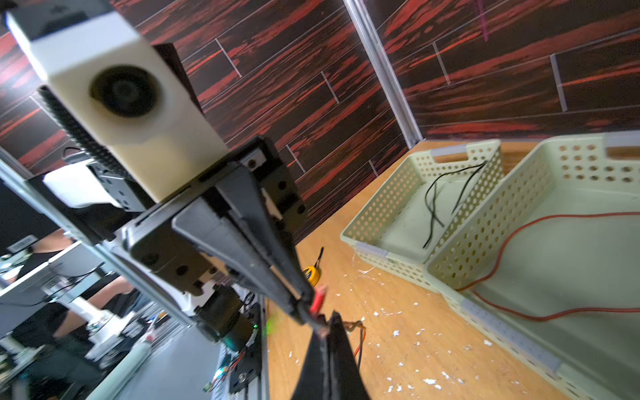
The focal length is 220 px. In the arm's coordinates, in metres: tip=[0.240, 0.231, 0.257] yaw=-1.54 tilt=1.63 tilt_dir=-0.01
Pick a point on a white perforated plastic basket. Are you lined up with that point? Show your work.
White perforated plastic basket: at (570, 264)
Spot straight below the gripper: (324, 324)
Offset right in the picture ≈ 0.211 m
Offset up in the picture ≈ 0.153 m
Picture right, in the arm's axes = (cos(yaw), sin(yaw)) = (cos(-1.54), sin(-1.54)) = (0.031, -1.000)
Picture up, in the arm's axes = (-sin(yaw), cos(yaw)) = (1.000, 0.031)
Move = offset right × picture right + offset up × picture up = 0.211 × (0.031, -1.000) + 0.153 × (1.000, 0.031) = (0.160, -0.206) m
Target = tip + move = (0.240, 0.231) + (0.160, -0.206) = (0.400, 0.025) m
Length of the move = √(0.160² + (-0.206)²) = 0.261 m
Lined up (within 0.02 m)? 0.261 ≥ 0.02, so no
